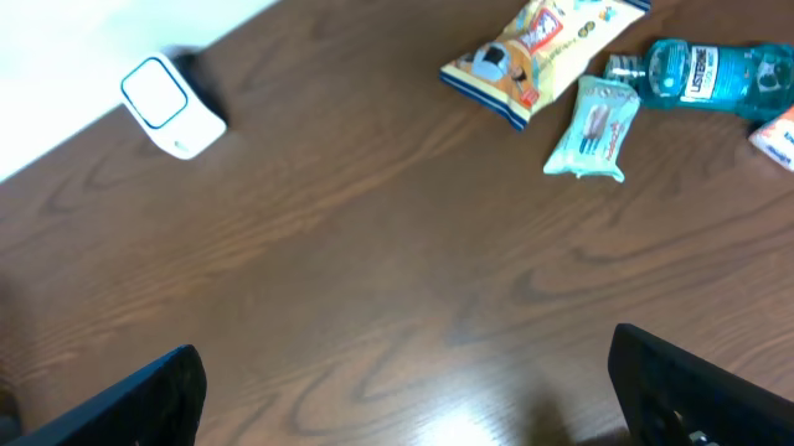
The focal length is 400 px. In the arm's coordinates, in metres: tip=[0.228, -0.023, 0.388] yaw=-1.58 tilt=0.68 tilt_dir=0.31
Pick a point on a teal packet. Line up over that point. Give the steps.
Teal packet: pixel (586, 154)
Spot straight below the gripper: (476, 321)
Gap right in the image ≈ 0.126 m
Gap up in the image ≈ 0.183 m
Image right, in the arm's axes = (cos(yaw), sin(yaw)) = (cos(-1.58), sin(-1.58)) = (-0.009, -1.000)
Image up, in the arm's axes = (-sin(yaw), cos(yaw)) = (1.000, -0.009)
Move = gap right × image right + gap up × image up = 0.126 × (-0.009, -1.000) + 0.183 × (1.000, -0.009) = (0.182, -0.128) m
Target = tip + move = (0.228, -0.023) + (0.182, -0.128) = (0.410, -0.151) m
Length of the move = √(0.182² + (-0.128)²) = 0.223 m
Lined up already (within 0.02 m)? 0.223 ≥ 0.02, so no
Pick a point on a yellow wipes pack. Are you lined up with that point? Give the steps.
Yellow wipes pack: pixel (519, 72)
Spot straight below the gripper: (476, 321)
Gap right in the image ≈ 0.058 m
Gap up in the image ≈ 0.273 m
Image right, in the arm's axes = (cos(yaw), sin(yaw)) = (cos(-1.58), sin(-1.58)) = (-0.009, -1.000)
Image up, in the arm's axes = (-sin(yaw), cos(yaw)) = (1.000, -0.009)
Move = gap right × image right + gap up × image up = 0.058 × (-0.009, -1.000) + 0.273 × (1.000, -0.009) = (0.272, -0.060) m
Target = tip + move = (0.228, -0.023) + (0.272, -0.060) = (0.500, -0.083) m
Length of the move = √(0.272² + (-0.060)²) = 0.279 m
Lined up (within 0.02 m)? 0.279 ≥ 0.02, so no
